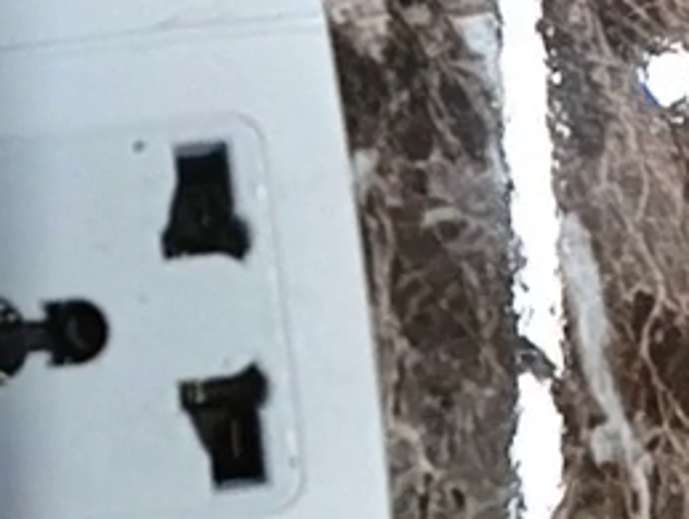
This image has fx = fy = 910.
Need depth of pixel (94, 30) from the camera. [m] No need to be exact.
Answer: 0.07 m.
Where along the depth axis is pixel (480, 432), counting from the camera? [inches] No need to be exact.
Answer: 4 in.
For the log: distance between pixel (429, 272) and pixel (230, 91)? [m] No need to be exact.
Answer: 0.04 m.
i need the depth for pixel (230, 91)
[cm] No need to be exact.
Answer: 8 cm.
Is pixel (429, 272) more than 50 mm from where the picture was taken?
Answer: Yes.
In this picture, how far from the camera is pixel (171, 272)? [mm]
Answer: 74 mm.
